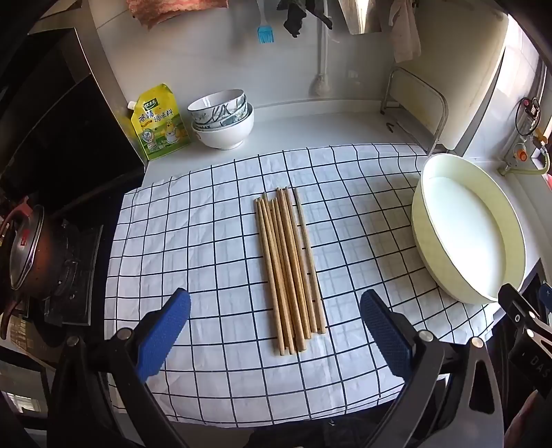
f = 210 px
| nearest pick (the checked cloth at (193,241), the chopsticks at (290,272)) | chopsticks |
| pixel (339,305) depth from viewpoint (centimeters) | 26.4 |
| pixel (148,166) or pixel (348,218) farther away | pixel (148,166) |
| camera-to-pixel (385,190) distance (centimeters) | 35.1 |
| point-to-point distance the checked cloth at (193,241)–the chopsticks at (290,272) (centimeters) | 16.6 |
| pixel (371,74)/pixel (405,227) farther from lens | pixel (371,74) |
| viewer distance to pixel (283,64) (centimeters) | 37.3 |
